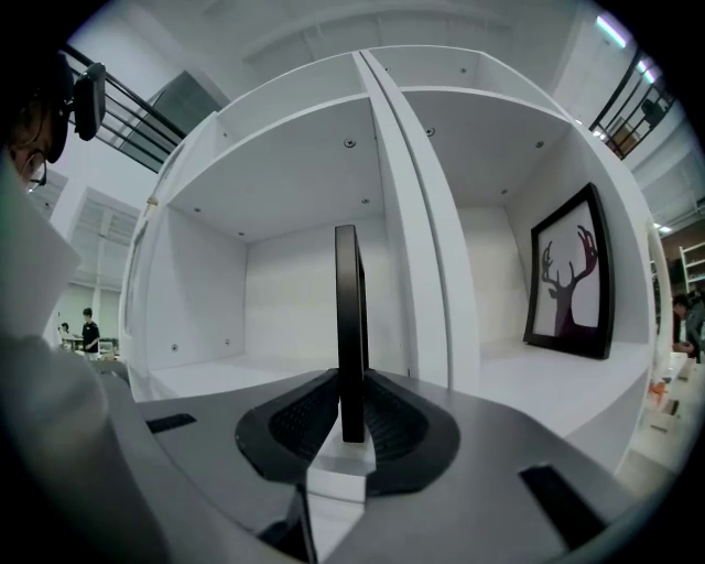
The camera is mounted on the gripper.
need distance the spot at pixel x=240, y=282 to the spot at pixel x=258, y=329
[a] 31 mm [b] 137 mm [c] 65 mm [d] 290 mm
b
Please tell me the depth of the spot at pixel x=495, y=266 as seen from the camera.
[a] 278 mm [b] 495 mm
a
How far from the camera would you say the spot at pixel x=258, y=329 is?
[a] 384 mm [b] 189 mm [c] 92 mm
a
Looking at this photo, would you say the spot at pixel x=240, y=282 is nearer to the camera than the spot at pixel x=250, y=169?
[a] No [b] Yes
a
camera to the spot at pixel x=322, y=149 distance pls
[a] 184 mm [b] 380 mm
a
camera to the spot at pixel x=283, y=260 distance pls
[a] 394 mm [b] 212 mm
a
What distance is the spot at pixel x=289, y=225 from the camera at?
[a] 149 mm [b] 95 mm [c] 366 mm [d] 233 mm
c
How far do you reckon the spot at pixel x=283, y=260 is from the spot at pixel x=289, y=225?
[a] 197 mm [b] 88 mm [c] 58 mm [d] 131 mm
b
